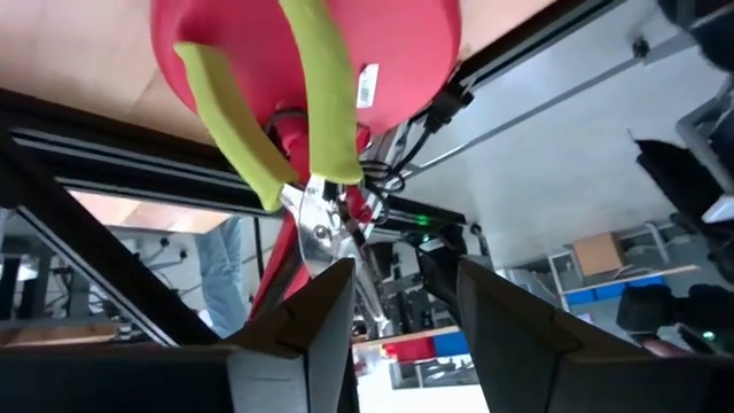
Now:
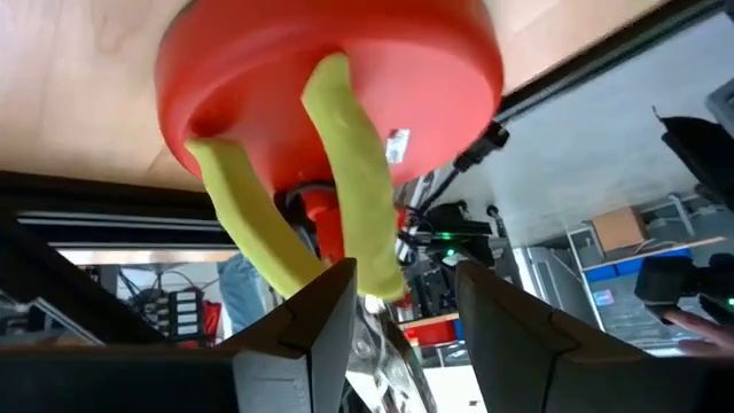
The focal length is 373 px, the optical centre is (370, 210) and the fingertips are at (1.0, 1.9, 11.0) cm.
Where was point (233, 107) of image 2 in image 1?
[220, 15]
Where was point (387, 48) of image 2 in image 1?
out of view
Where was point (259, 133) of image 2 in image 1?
[243, 53]
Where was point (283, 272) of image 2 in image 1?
[264, 172]
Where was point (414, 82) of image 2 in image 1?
[381, 10]
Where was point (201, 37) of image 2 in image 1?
out of view
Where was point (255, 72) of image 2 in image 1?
out of view
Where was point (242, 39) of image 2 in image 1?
out of view
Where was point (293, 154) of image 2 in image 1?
[273, 82]
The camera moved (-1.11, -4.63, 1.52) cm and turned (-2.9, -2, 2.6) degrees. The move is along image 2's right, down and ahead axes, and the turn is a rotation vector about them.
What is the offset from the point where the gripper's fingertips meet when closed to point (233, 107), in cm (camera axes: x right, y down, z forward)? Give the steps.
In image 1: (220, 15)
Lens distortion: small
With the camera's turn undone = (220, 15) rotated by (2.9, 2, -2.6) degrees = (222, 0)
Parallax in y = 0 − 107 = -107 px
Pixels from centre = 0 − 210 = -210 px
Depth = (focal length × move down − pixels from centre × move ahead) / parallax = (373 × (-4.63) − (-210) × 1.52) / (-107) = (-1726.99 − (-319.2)) / (-107) = -1407.79 / (-107) = 13.2 cm
Right of the camera = (x − centre x) × depth / focal length = (233 − 370) × 13.2 / 373 = -4.8 cm
Down from the camera = (y − centre y) × depth / focal length = (107 − 210) × 13.2 / 373 = -3.6 cm
From the fingertips = (right, down, depth) − fingertips = (-4.8, -3.6, 13.2) − (1.0, 1.9, 11.0) = (-5.8, -5.5, 2.2) cm
Between the fingers? no
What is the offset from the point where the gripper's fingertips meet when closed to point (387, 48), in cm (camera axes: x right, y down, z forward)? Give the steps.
In image 1: out of view, so can't triangulate
Estimated depth ≈ 12.3 cm
Right of the camera = (x − centre x) × depth / focal length = (387 − 370) × 12.3 / 373 = 0.6 cm
Down from the camera = (y − centre y) × depth / focal length = (48 − 210) × 12.3 / 373 = -5.3 cm
From the fingertips = (right, down, depth) − fingertips = (0.6, -5.3, 12.3) − (1.0, 1.9, 11.0) = (-0.4, -7.2, 1.3) cm
Between the fingers? no
